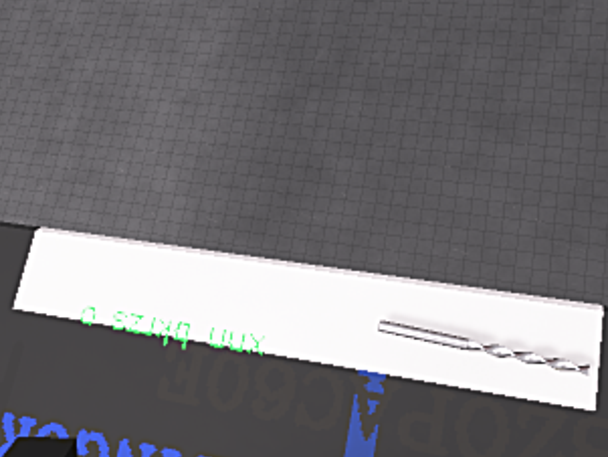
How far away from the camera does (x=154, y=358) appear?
0.22 meters

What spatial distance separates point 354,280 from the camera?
0.22 meters

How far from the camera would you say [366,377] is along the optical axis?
8.22 inches

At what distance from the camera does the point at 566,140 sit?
109.0 cm

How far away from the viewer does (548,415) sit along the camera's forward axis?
0.20 meters

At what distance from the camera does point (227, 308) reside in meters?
0.22

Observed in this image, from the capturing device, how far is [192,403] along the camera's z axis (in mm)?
217

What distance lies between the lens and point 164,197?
3.932 feet
